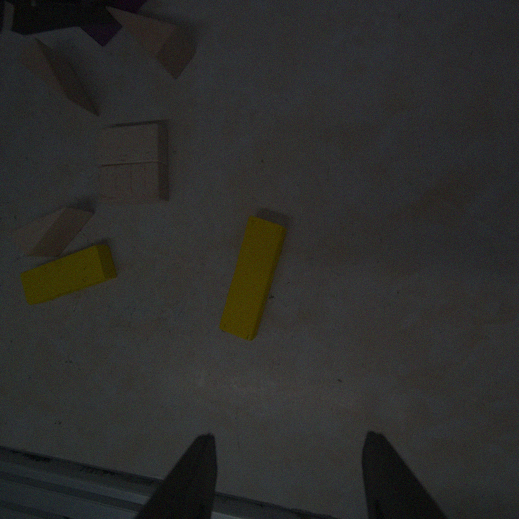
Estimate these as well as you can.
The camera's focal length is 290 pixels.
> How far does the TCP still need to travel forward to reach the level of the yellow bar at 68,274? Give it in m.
0.169 metres
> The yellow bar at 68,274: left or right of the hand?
Left
